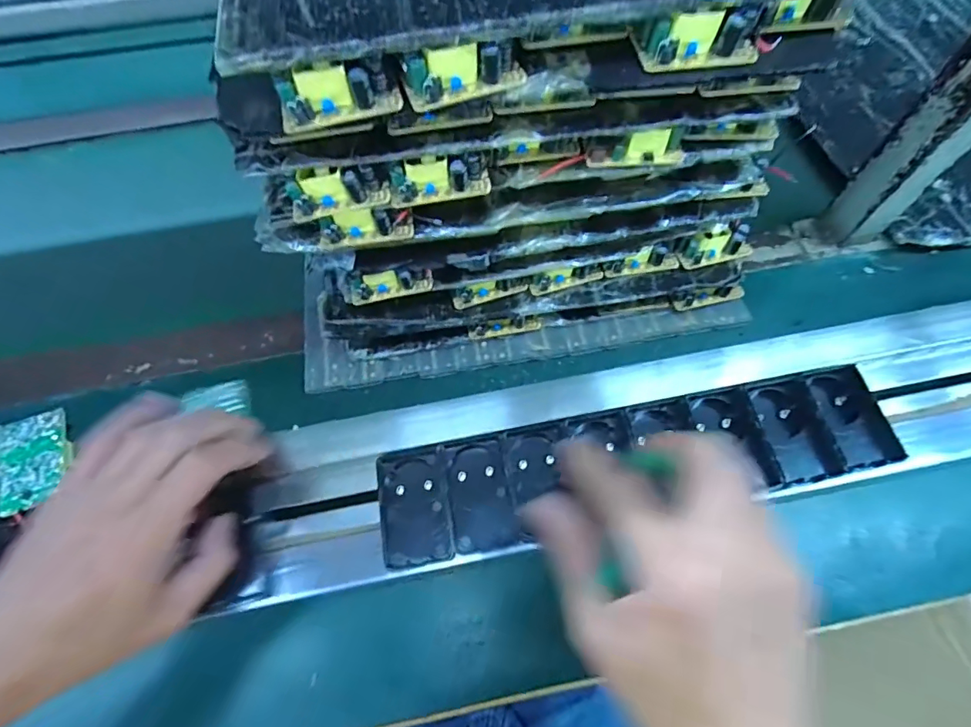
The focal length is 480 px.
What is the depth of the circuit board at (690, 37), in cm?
26.1
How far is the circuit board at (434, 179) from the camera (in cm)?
30.2
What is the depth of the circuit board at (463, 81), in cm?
25.3
